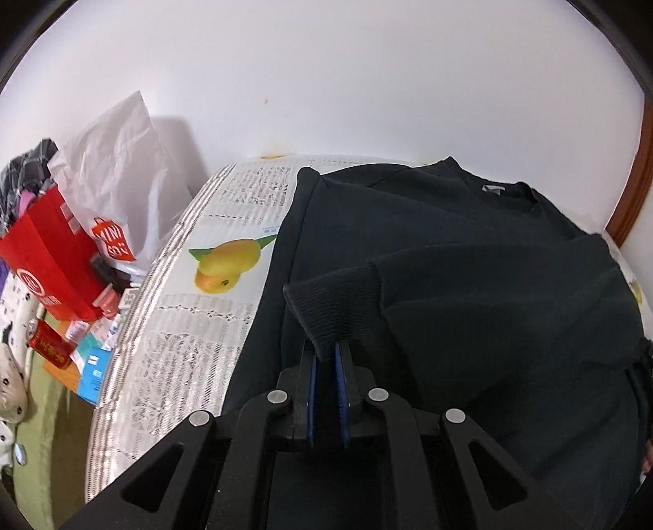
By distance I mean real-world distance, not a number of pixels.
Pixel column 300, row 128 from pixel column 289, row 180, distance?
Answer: 10.0 centimetres
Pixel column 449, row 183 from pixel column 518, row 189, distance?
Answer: 15.8 centimetres
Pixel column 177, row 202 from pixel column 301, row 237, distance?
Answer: 28.4 centimetres
